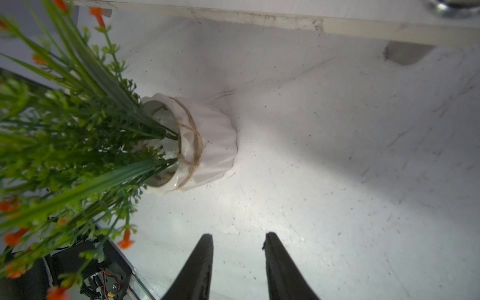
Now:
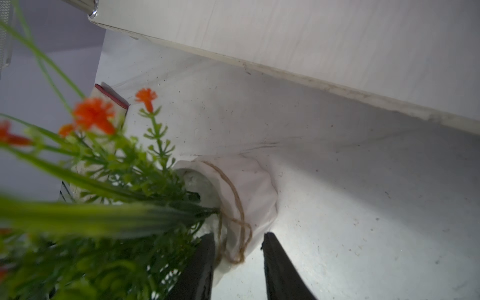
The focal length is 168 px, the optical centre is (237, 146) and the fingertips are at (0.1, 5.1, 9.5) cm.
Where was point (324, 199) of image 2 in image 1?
[272, 128]
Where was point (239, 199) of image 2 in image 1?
[192, 119]
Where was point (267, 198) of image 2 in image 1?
[223, 130]
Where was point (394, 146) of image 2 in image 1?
[319, 73]
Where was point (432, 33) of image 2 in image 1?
out of view
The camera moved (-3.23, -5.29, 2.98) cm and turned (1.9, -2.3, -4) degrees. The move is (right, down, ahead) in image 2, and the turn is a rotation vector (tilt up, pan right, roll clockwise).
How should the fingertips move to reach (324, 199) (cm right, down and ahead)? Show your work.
Match in image 1: (272, 128)
Lens distortion: small, but non-square pixels can throw off triangulation
Estimated depth ≈ 15.1 cm
Right of the camera ≈ 7.8 cm
Down from the camera ≈ 4.4 cm
Offset = (right, down, depth) − fingertips = (7.8, 4.4, 15.1) − (0.1, 5.1, 9.5) = (7.7, -0.7, 5.6) cm
Is that point where the fingertips would close? no
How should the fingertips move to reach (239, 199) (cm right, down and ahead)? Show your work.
Match in image 1: (192, 119)
Lens distortion: small
With the camera's turn undone = (192, 119) rotated by (-1.9, 2.3, 4) degrees = (201, 122)
Shift in y = 122 − 199 = -77 px
Pixels from centre = 122 − 146 = -24 px
Depth = (focal length × move down − pixels from centre × move ahead) ÷ shift = (168 × (-5.29) − (-24) × 2.98) ÷ (-77) = (-888.72 − (-71.52)) ÷ (-77) = -817.2 ÷ (-77) = 10.6 cm
Right of the camera ≈ 0.1 cm
Down from the camera ≈ 3.1 cm
Offset = (right, down, depth) − fingertips = (0.1, 3.1, 10.6) − (0.1, 5.1, 9.5) = (0.0, -2.0, 1.1) cm
Is that point where the fingertips would close? no
